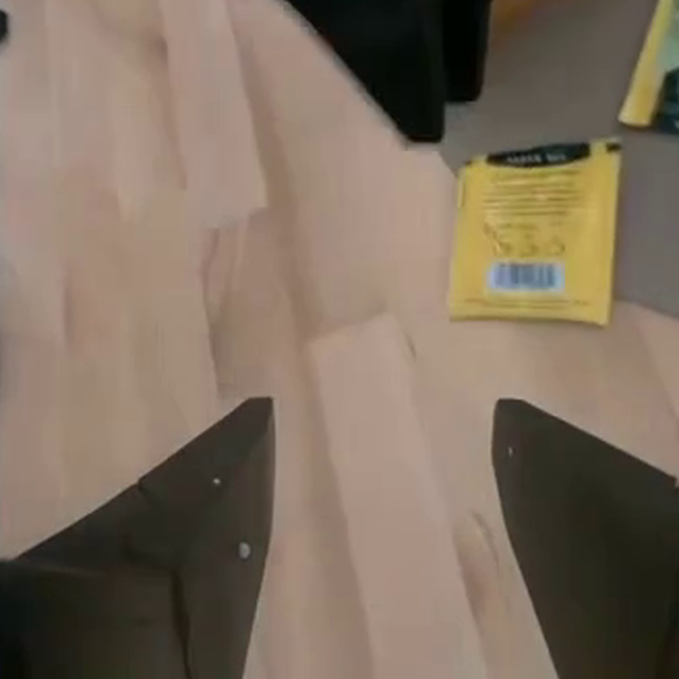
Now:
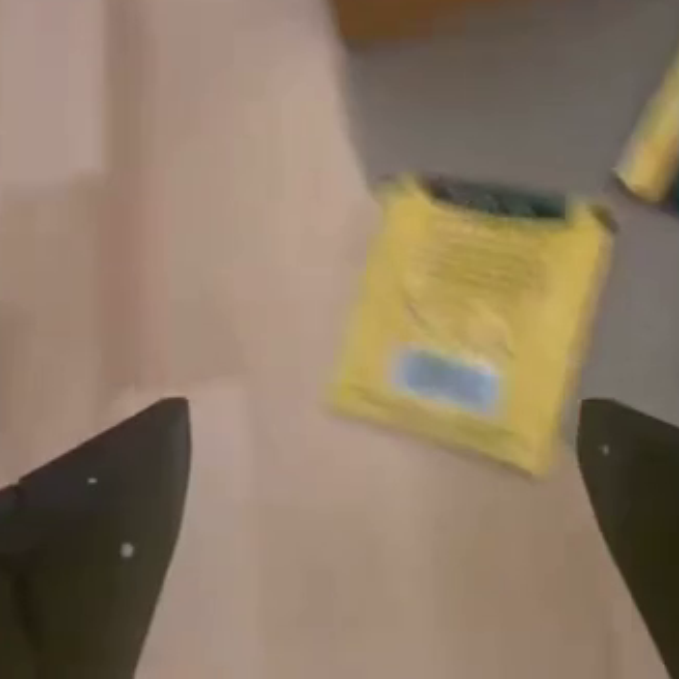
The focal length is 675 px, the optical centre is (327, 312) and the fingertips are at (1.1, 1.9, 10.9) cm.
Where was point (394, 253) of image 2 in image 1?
[475, 207]
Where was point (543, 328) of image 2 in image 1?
[588, 228]
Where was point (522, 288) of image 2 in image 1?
[568, 207]
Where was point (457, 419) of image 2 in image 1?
[540, 301]
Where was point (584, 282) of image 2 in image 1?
[612, 193]
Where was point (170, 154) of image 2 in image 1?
[311, 182]
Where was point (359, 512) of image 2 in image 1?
[486, 377]
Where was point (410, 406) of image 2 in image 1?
[507, 301]
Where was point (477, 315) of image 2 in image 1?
[539, 231]
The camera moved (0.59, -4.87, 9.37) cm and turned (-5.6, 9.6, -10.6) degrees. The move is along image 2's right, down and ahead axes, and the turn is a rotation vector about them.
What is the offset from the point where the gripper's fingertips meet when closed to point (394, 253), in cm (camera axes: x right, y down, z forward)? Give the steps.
Match in image 1: (475, 207)
Lens distortion: small
Corrected for the turn = (475, 207) rotated by (5.6, -9.6, 10.6) degrees = (384, 161)
Shift in y = 161 - 253 = -92 px
Pixels from centre = 161 - 312 = -151 px
Depth = (focal length * move down - pixels from centre * move ahead) / shift = (675 * (-4.87) - (-151) * 9.37) / (-92) = (-3287.25 - (-1414.87)) / (-92) = -1872.38 / (-92) = 20.4 cm
Right of the camera = (x - centre x) * depth / focal length = (394 - 327) * 20.4 / 675 = 2.0 cm
Down from the camera = (y - centre y) * depth / focal length = (253 - 312) * 20.4 / 675 = -1.8 cm
Offset = (right, down, depth) - fingertips = (2.0, -1.8, 20.4) - (1.1, 1.9, 10.9) = (0.9, -3.7, 9.5) cm
Is that point where the fingertips would close? no
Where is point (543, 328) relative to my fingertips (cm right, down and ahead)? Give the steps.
Match in image 1: (588, 228)
Lens distortion: small
Corrected for the turn = (588, 228) rotated by (5.6, -9.6, 10.6) degrees = (484, 204)
Shift in y = 204 - 328 = -124 px
Pixels from centre = 204 - 312 = -108 px
Depth = (focal length * move down - pixels from centre * move ahead) / shift = (675 * (-4.87) - (-108) * 9.37) / (-124) = (-3287.25 - (-1011.96)) / (-124) = -2275.29 / (-124) = 18.3 cm
Right of the camera = (x - centre x) * depth / focal length = (543 - 327) * 18.3 / 675 = 5.9 cm
Down from the camera = (y - centre y) * depth / focal length = (328 - 312) * 18.3 / 675 = 0.4 cm
Offset = (right, down, depth) - fingertips = (5.9, 0.4, 18.3) - (1.1, 1.9, 10.9) = (4.8, -1.5, 7.4) cm
Is that point where the fingertips would close? no
